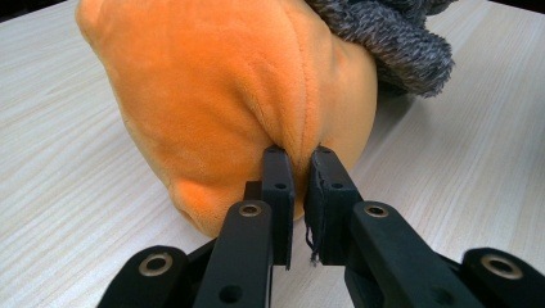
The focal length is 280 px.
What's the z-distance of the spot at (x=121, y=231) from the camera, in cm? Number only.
15.5
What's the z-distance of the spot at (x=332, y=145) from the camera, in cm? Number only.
10.3
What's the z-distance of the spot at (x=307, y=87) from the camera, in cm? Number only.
8.4
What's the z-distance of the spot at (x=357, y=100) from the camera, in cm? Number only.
10.4
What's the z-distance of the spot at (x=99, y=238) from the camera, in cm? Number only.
15.3
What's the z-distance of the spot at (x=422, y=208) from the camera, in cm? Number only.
16.3
